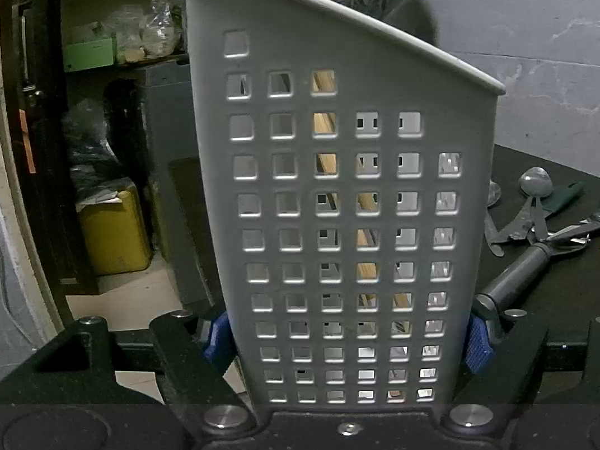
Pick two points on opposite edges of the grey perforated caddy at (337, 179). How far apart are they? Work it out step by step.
Real size ≈ 6.6 cm
Endpoints: (204, 190), (491, 168)
Apparent size = √((491 − 204)² + (190 − 168)²) = 288 px
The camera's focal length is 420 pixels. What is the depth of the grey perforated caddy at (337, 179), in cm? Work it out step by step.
Depth = focal length × real size ÷ apparent size = 420 × 6.6 ÷ 288 = 9.6 cm
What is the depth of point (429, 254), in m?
0.098
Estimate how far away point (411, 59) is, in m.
0.083
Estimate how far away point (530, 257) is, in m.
0.262
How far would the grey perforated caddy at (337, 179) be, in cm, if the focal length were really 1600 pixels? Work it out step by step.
Depth = focal length × real size ÷ apparent size = 1600 × 6.6 ÷ 288 = 36.7 cm
